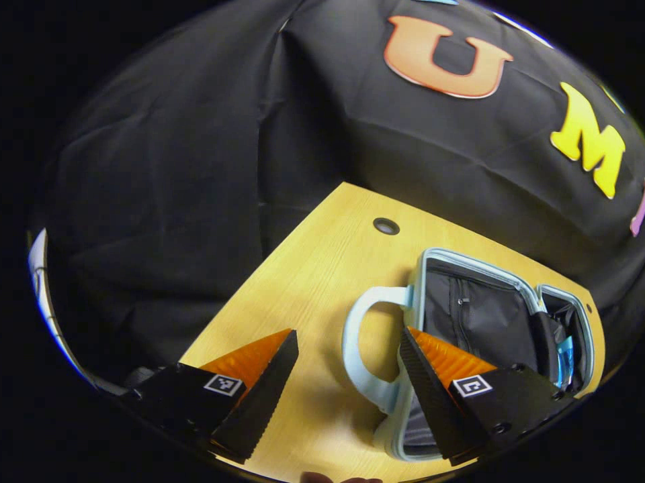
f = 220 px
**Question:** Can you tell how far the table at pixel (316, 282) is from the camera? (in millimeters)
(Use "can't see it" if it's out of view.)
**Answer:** Close to 246 mm.

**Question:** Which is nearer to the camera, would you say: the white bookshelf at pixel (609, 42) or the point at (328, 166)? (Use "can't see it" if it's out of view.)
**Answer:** can't see it

